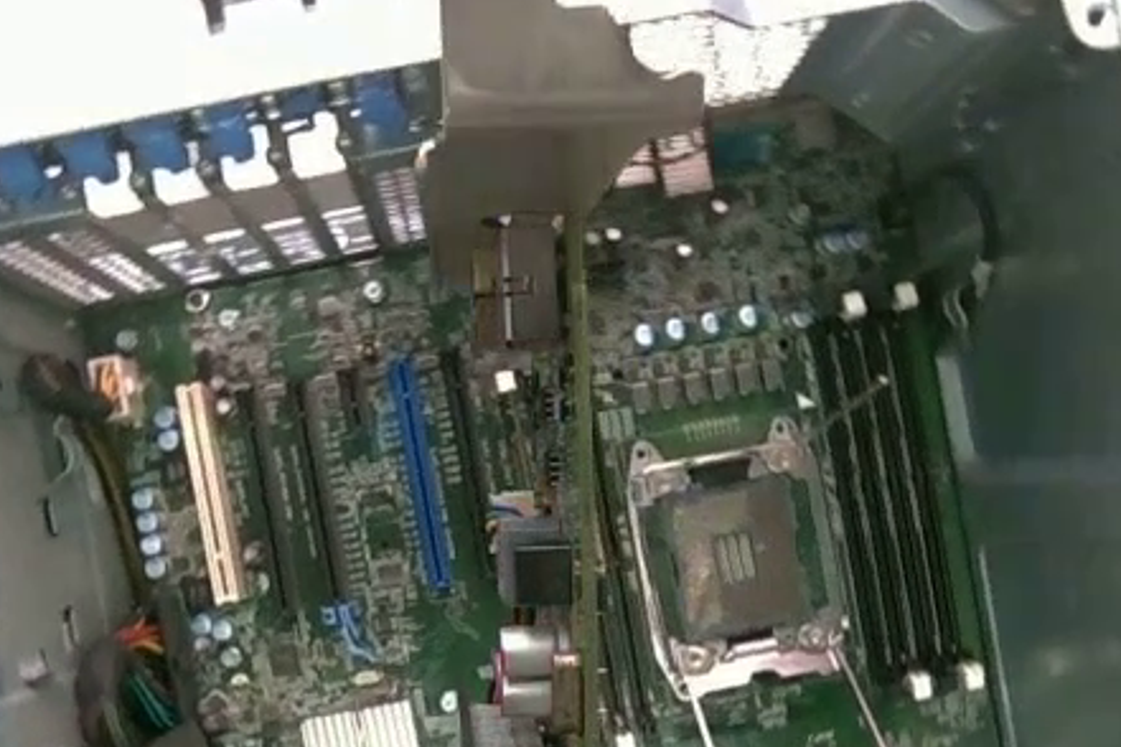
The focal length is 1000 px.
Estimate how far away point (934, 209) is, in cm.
37.0
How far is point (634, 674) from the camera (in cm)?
39.0
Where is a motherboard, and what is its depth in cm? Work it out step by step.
Pixel: (344, 468)
Edge pixels: (194, 707), (957, 499)
Size in the image = √((957 − 194)² + (707 − 499)²) = 791 px
Physical size ≈ 31.0 cm
Distance = focal length × physical size / size in the image = 1000 × 31.0 / 791 = 39.2 cm
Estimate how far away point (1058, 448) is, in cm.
31.7
